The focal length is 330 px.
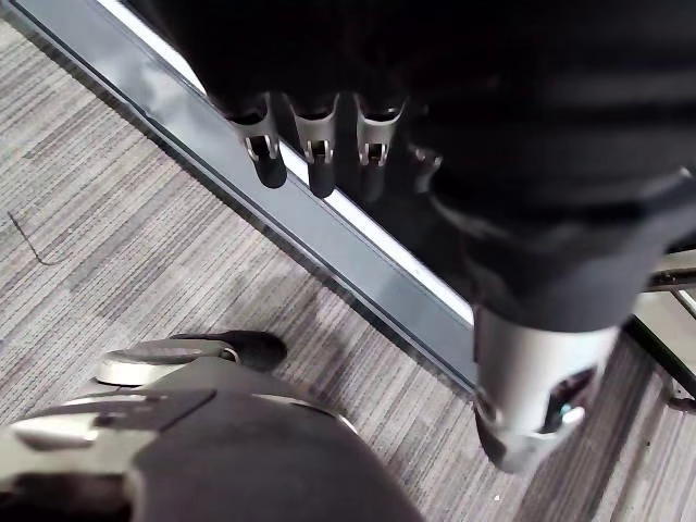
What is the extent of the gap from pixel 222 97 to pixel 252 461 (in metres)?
0.117

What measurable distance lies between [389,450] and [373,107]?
580mm

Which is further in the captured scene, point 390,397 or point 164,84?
point 390,397

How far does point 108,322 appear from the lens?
50.2 cm

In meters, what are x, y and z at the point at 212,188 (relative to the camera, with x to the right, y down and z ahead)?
(-0.250, -0.141, 0.569)

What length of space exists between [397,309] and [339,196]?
18.1 centimetres

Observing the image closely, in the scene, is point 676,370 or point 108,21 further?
point 676,370

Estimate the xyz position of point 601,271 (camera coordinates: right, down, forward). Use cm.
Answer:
(4.6, 0.0, 6.2)

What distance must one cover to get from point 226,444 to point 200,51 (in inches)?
4.89

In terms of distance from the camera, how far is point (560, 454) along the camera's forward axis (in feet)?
2.093

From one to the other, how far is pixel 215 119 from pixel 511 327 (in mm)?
499

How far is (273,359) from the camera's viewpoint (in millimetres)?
542

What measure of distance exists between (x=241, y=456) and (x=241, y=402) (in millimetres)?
45

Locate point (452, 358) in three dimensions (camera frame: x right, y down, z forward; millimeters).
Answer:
(139, 127, 480)

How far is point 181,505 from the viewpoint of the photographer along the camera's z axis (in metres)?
0.091

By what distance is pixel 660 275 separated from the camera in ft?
1.805

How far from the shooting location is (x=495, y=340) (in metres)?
0.085

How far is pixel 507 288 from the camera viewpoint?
72 mm

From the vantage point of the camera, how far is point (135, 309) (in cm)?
51.3

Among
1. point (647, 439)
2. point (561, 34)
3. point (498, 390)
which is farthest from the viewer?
point (647, 439)

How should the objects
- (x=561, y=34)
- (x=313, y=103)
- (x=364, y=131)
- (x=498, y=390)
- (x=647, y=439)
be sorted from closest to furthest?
(x=561, y=34) < (x=498, y=390) < (x=313, y=103) < (x=364, y=131) < (x=647, y=439)

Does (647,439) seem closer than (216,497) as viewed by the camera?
No

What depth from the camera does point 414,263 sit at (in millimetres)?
481
